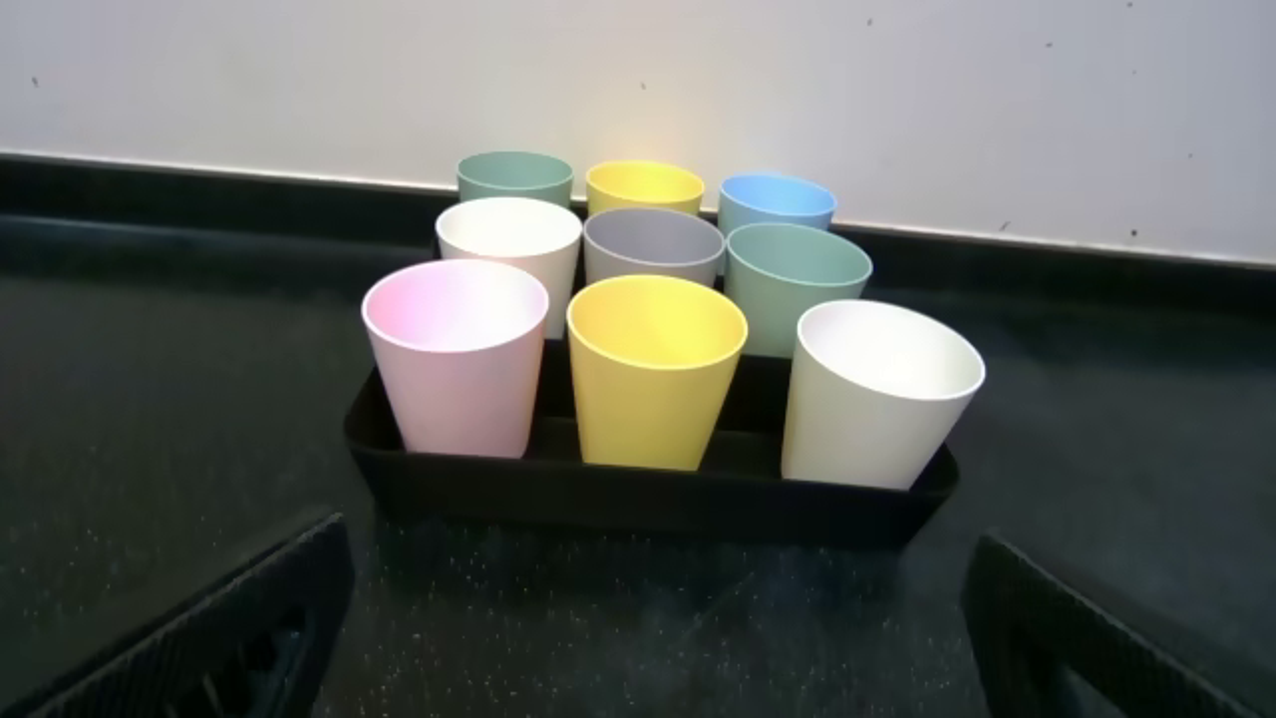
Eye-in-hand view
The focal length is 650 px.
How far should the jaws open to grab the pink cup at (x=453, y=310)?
It measures about 2.6 in.

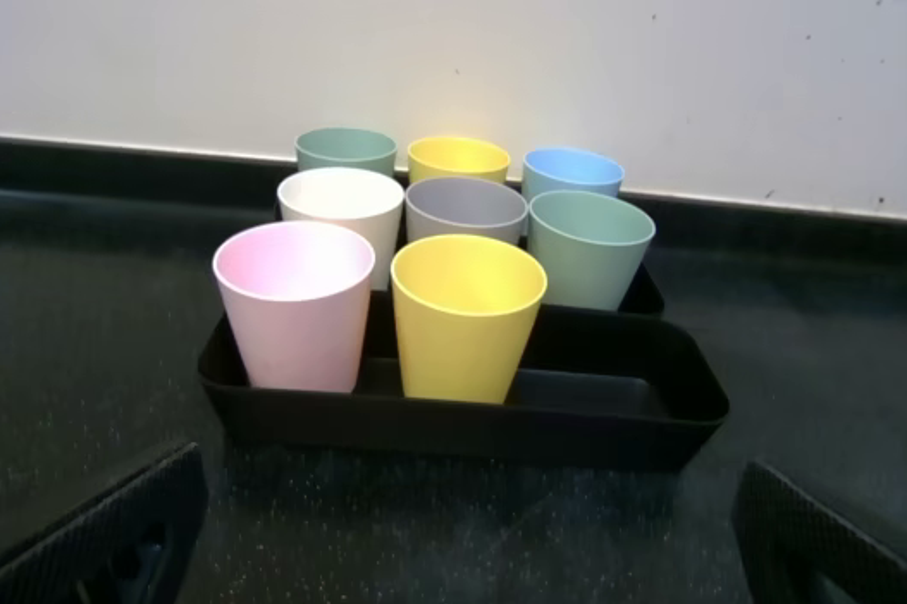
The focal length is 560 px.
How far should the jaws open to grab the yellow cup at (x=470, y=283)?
It measures about 2.5 in.

